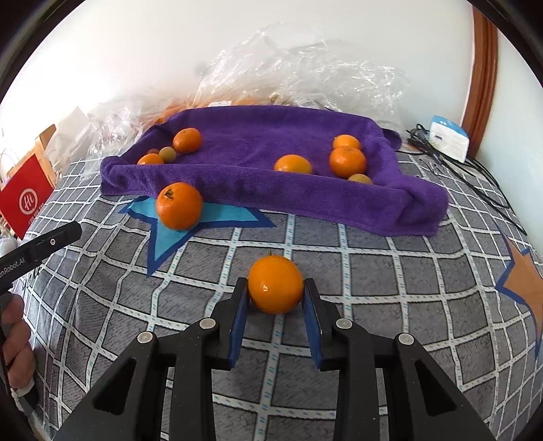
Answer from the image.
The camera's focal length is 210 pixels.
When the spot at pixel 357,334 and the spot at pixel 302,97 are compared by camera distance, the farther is the spot at pixel 302,97.
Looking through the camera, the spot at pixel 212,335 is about 7 cm away.
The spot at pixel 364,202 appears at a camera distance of 15 cm.
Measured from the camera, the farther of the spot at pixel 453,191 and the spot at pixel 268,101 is the spot at pixel 268,101.
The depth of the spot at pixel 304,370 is 10 cm.
